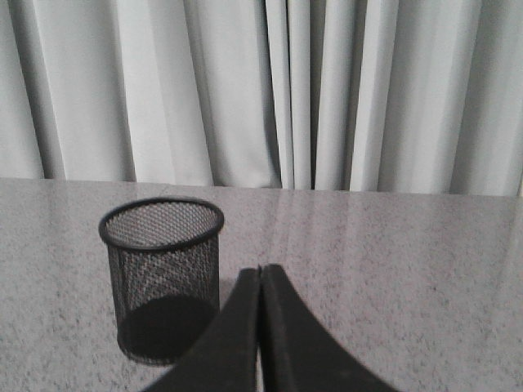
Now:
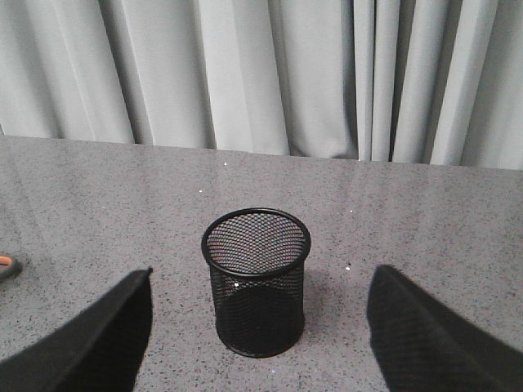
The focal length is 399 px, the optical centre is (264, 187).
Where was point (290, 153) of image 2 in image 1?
[214, 185]
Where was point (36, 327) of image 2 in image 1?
out of view
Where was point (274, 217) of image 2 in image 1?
[184, 205]
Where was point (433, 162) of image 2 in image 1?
[352, 189]
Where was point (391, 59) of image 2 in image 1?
[306, 90]
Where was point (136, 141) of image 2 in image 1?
[46, 177]
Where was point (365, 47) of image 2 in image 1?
[282, 79]
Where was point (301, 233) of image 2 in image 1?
[214, 216]
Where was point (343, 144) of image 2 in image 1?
[267, 176]
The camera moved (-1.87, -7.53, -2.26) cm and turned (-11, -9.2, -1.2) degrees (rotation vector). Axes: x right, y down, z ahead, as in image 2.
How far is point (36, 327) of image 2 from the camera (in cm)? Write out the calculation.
Same point in image 1: out of view, so can't triangulate
Depth by eye ≈ 37.4 cm
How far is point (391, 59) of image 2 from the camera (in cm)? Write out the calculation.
Same point in image 1: (306, 90)
Lens distortion: small
With the camera's turn undone = (306, 90) rotated by (11, 9.2, 1.2) degrees = (381, 1)
Shift in y = 1 − 59 = -58 px
Pixels from centre = 1 − 187 = -186 px
Depth = (focal length × move down − pixels from centre × move ahead) ÷ shift = (399 × (-7.53) − (-186) × (-2.26)) ÷ (-58) = (-3004.47 − 420.36) ÷ (-58) = -3424.83 ÷ (-58) = 59.0 cm
